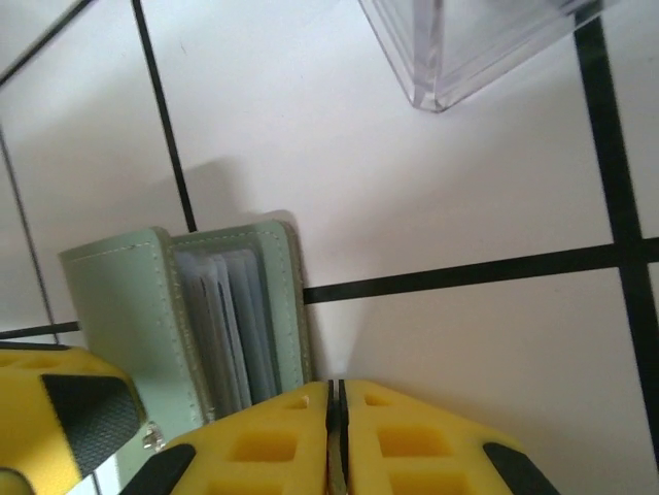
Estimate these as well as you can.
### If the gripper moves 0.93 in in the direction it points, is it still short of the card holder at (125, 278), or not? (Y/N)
N.

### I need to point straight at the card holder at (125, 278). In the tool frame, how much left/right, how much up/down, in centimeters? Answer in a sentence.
Aligning the claw with the card holder at (125, 278) in the gripper's frame takes 4.9 cm left and 2.5 cm up.

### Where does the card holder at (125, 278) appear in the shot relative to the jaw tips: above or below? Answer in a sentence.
The card holder at (125, 278) appears above the jaw tips in the shot.

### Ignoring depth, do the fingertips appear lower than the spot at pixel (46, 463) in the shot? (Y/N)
N.

